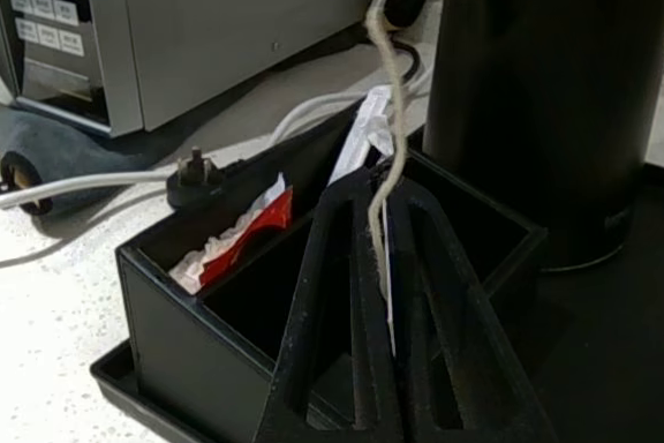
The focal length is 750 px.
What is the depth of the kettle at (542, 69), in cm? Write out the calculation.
True size ≈ 11.5 cm
Endpoints: (437, 55), (660, 86)
Size in pixels = √((660 − 437)² + (86 − 55)²) = 225 px
Depth = focal length × true size / size in pixels = 750 × 11.5 / 225 = 38.3 cm
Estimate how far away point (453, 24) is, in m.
0.39
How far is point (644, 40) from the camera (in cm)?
36.4
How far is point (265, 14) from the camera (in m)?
0.59
